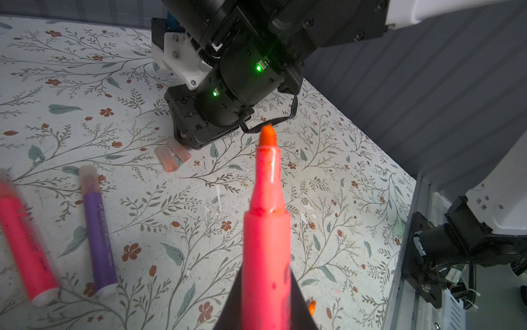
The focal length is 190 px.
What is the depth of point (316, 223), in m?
0.31
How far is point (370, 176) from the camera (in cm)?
46.9
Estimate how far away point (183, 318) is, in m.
0.18
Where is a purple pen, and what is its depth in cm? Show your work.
Position in the image: (98, 228)
Edge pixels: (90, 165), (107, 295)
Apparent size = √((107 − 90)² + (295 − 165)²) = 131 px
True size ≈ 13.5 cm
Depth = focal length × true size ÷ apparent size = 190 × 13.5 ÷ 131 = 19.6 cm
